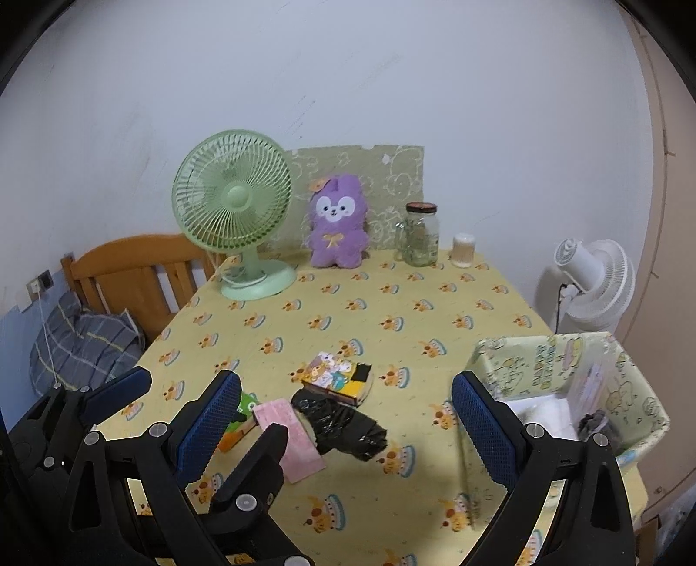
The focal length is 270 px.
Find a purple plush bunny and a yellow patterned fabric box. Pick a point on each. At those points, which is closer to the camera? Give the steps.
Purple plush bunny: pixel (339, 238), depth ≈ 58.7 cm
Yellow patterned fabric box: pixel (523, 366), depth ≈ 22.2 cm
Comparison: 22.2 < 58.7
Closer: yellow patterned fabric box
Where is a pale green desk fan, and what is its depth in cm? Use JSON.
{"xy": [233, 185], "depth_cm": 37.1}
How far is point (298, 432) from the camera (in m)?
0.244
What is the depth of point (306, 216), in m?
0.677
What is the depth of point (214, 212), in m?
0.380
